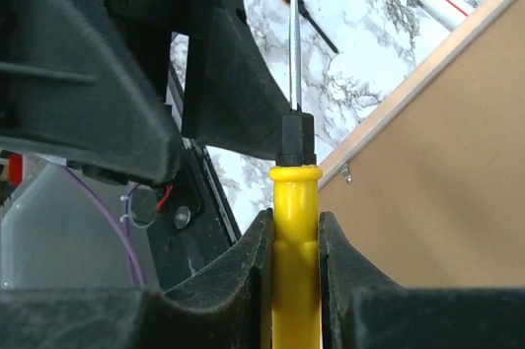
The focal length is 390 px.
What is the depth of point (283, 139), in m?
0.133
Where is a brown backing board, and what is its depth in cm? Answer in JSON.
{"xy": [494, 184], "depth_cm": 29.4}
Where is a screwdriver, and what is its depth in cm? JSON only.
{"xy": [297, 174], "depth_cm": 12.8}
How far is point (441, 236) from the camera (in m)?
0.310
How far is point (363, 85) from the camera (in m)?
0.425
